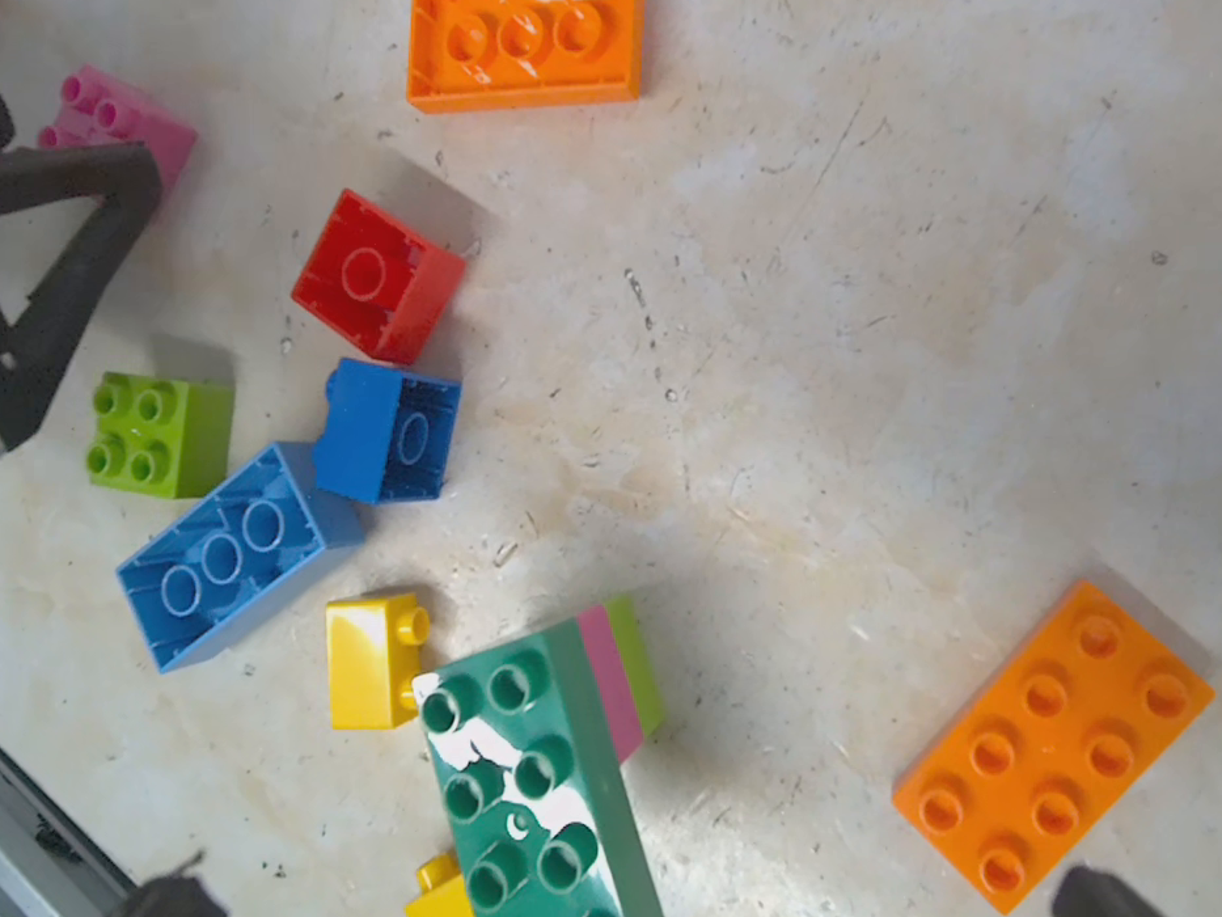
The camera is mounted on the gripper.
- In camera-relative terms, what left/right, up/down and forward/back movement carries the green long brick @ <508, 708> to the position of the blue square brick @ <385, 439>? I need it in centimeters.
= left: 3.6, up: 4.6, forward: 4.5
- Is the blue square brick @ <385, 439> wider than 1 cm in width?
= yes
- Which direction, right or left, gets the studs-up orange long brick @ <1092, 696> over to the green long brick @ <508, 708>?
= left
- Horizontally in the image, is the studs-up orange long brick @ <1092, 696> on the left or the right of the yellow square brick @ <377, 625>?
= right
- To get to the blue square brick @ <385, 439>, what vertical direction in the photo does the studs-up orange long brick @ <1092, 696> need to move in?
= up
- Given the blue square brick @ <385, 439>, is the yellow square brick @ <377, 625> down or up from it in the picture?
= down
